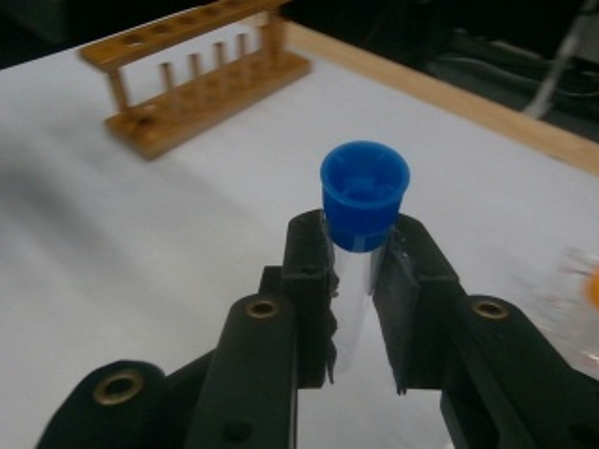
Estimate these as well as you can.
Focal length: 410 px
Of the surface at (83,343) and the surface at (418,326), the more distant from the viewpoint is the surface at (83,343).
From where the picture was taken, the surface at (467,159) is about three hundred ninety-eight millimetres away.
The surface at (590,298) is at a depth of one hundred fifty-eight millimetres.
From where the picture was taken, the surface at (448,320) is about seventy-five millimetres away.
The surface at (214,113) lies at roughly four hundred ten millimetres from the camera.
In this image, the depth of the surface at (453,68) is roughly one thousand eight hundred forty-seven millimetres.
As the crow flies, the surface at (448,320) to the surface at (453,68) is two thousand thirty-eight millimetres.
